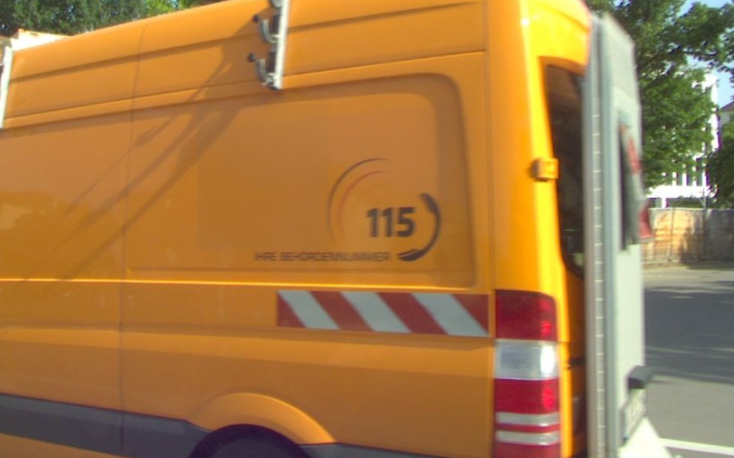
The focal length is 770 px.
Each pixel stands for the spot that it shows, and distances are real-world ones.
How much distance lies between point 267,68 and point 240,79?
13 cm

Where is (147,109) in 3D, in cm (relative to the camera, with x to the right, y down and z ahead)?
(-102, -54, 350)

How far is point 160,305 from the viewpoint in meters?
3.34

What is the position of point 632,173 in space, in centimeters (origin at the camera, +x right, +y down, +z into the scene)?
(85, -17, 273)

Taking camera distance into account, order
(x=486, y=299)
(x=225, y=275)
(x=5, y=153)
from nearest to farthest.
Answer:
(x=486, y=299) < (x=225, y=275) < (x=5, y=153)

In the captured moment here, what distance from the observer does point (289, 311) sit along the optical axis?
120 inches

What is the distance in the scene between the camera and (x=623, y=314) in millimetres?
2922

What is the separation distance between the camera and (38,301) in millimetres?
3654

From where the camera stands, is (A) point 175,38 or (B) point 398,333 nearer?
(B) point 398,333

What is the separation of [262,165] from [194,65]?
615 mm

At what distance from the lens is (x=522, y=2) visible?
2.87 metres

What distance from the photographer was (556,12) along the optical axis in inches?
111

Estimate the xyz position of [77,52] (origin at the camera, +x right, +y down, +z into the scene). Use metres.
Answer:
(-1.47, -0.87, 3.77)

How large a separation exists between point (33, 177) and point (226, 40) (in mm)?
1283

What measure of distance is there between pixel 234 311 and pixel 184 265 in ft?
1.16

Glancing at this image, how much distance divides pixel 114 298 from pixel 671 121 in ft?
7.68

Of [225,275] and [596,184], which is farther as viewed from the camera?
[225,275]

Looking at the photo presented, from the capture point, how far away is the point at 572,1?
2847 millimetres

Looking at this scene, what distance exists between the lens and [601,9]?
307 centimetres

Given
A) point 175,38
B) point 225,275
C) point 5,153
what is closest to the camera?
point 225,275

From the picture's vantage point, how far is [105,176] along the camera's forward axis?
3.56 m

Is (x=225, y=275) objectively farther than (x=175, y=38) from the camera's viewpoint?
No

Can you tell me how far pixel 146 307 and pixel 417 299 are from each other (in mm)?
1244
